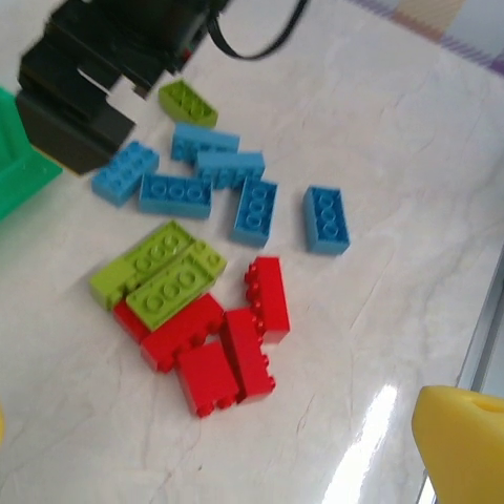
The small red lego at pixel x=265, y=294 is the target; the vertical direction the small green brick at pixel x=183, y=104 needs to travel in the image is down.
To avoid the small green brick at pixel x=183, y=104, the gripper should sidestep right.
the on-screen vertical direction for getting the blue brick at pixel x=328, y=235 to the small green brick at pixel x=183, y=104 is up
